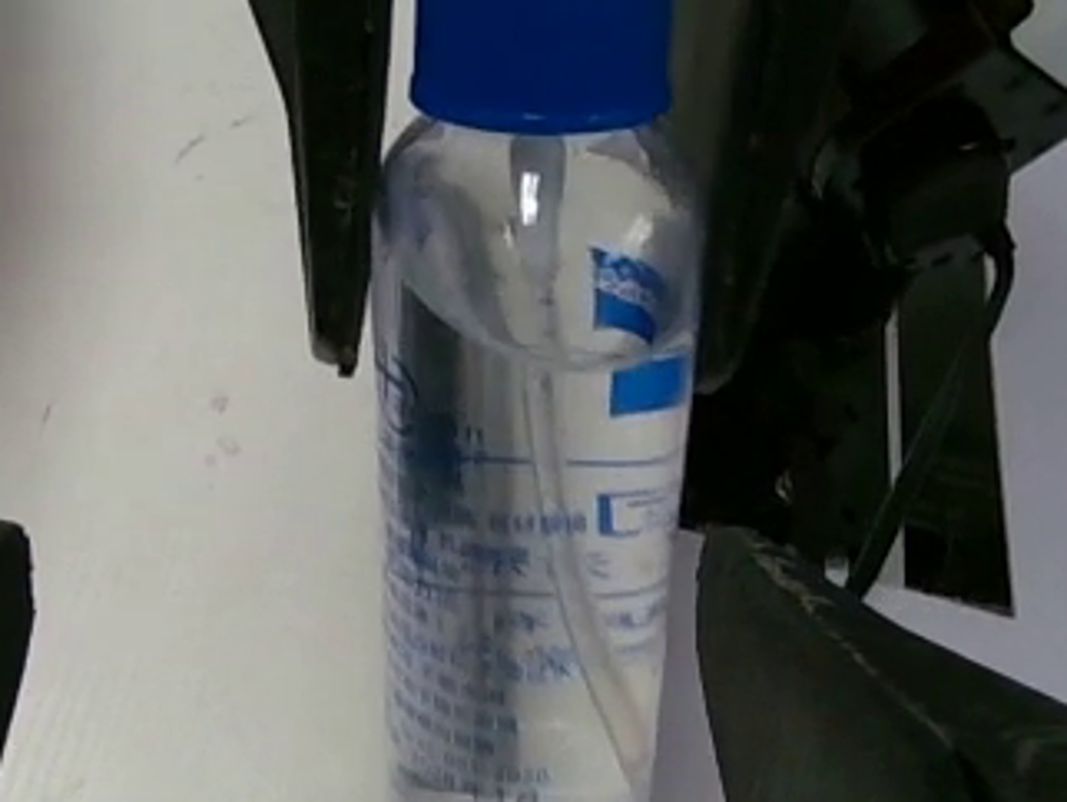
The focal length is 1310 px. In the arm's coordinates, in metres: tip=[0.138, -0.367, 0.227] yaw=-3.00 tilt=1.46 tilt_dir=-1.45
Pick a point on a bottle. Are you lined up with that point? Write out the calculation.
Bottle: pixel (535, 306)
Going straight down, the gripper lands at: (356, 556)
Error right in the image ≈ 0.010 m
Error up in the image ≈ 0.005 m
Image right, in the arm's axes = (cos(yaw), sin(yaw)) = (cos(-3.00), sin(-3.00)) = (-0.990, -0.141)
Image up, in the arm's axes = (-sin(yaw), cos(yaw)) = (0.141, -0.990)
Move = error right · image right + error up · image up = 0.010 · (-0.990, -0.141) + 0.005 · (0.141, -0.990) = (-0.009, -0.006) m
Target = tip + move = (0.138, -0.367) + (-0.009, -0.006) = (0.129, -0.373) m
Distance to move = √((-0.009)² + (-0.006)²) = 0.011 m
Lined up (within 0.02 m)? 0.011 < 0.02, so yes
